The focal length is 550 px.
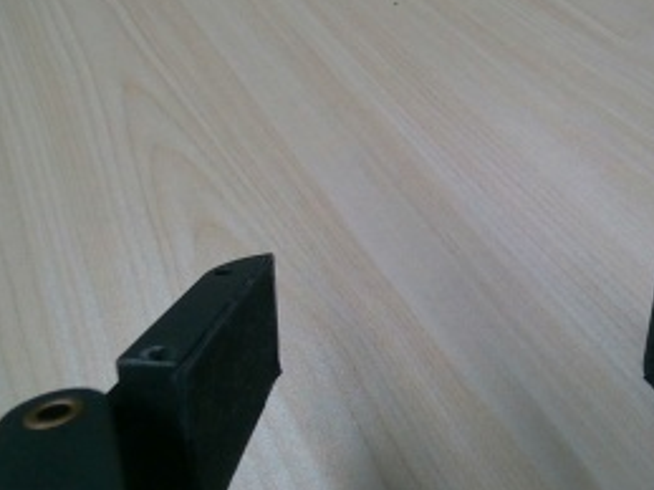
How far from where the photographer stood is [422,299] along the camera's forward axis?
0.14 m

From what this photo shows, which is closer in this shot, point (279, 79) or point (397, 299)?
point (397, 299)

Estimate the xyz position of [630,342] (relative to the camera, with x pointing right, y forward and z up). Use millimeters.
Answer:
(75, 126, -24)

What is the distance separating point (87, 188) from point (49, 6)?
4.92 inches

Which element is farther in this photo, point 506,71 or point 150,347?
point 506,71

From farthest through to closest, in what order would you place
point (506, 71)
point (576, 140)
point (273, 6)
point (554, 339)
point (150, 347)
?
point (273, 6) → point (506, 71) → point (576, 140) → point (554, 339) → point (150, 347)

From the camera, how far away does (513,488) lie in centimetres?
11.4

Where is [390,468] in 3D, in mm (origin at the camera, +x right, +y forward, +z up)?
(15, 123, -51)

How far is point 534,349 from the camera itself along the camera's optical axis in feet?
0.43

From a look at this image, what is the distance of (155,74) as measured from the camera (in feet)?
0.74

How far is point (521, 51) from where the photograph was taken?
0.626ft

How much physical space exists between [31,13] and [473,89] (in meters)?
0.21

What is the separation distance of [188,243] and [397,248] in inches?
2.52

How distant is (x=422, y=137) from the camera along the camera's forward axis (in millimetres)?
178

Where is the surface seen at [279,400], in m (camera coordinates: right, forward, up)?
(-0.011, 0.139, -0.038)

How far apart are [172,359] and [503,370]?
89 mm

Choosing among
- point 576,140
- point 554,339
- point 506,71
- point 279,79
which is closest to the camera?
point 554,339

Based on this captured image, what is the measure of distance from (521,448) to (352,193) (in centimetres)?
8.9

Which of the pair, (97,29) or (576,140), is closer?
(576,140)

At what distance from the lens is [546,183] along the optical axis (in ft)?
0.52

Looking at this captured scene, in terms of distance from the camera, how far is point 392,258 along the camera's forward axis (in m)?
0.15

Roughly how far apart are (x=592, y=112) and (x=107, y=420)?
16.4 centimetres

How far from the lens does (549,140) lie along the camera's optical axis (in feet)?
0.54
